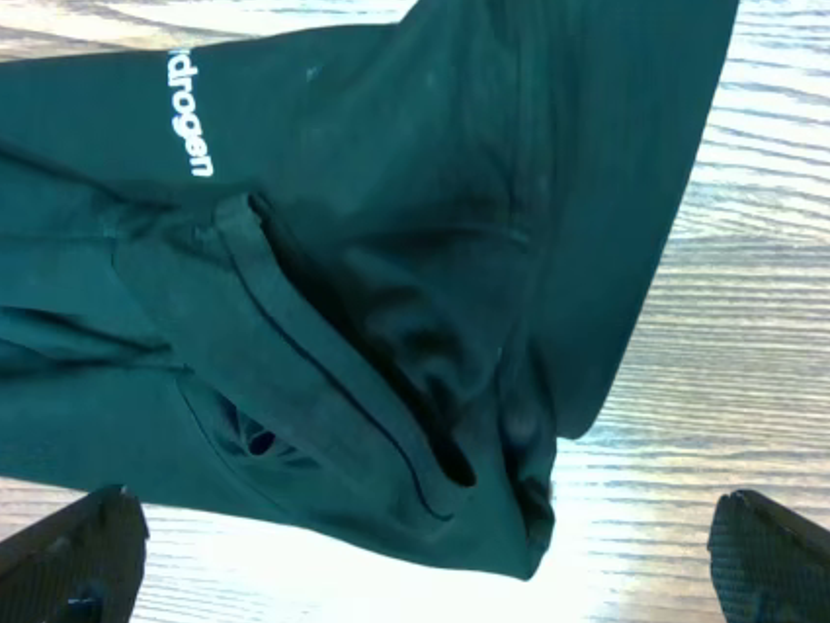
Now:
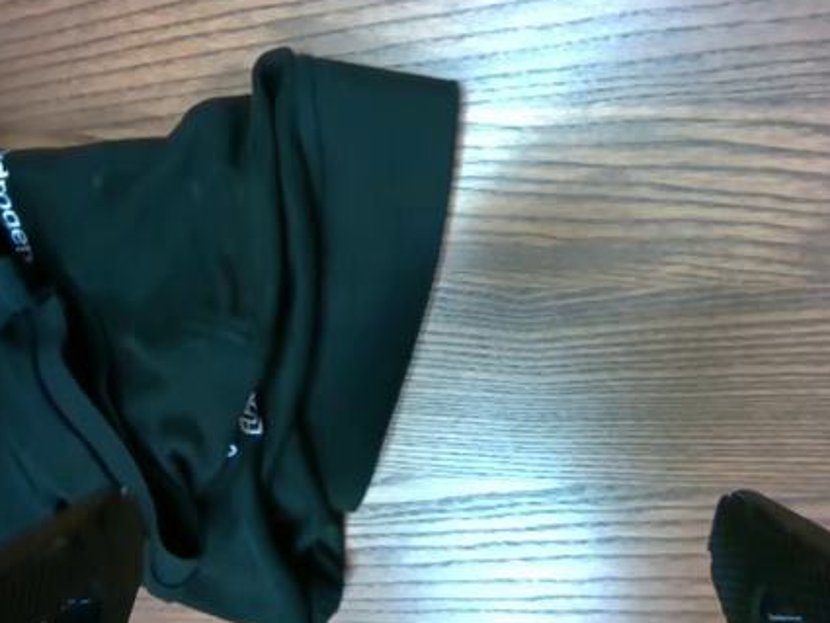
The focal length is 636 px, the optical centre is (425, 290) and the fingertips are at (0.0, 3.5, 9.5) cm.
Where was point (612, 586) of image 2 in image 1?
[618, 530]
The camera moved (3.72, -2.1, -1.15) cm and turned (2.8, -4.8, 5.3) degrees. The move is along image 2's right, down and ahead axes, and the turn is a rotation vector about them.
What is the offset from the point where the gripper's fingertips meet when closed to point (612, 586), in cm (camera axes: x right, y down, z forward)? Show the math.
In image 1: (618, 530)
Lens distortion: small
With the camera's turn undone = (618, 530) rotated by (-2.8, 4.8, -5.3) degrees = (707, 552)
Disparity in x = 707 − 612 = 95 px
Pixels from centre = 707 − 425 = 282 px
Depth = (focal length × move right − pixels from centre × move ahead) ÷ disparity = (636 × 3.72 − 282 × (-1.15)) ÷ 95 = (2365.92 − (-324.3)) ÷ 95 = 2690.22 ÷ 95 = 28.3 cm
Right of the camera ≈ 8.4 cm
Down from the camera ≈ 13.3 cm
Offset = (right, down, depth) − fingertips = (8.4, 13.3, 28.3) − (0.0, 3.5, 9.5) = (8.4, 9.8, 18.8) cm
If I closed now, would that point be between the fingertips? no
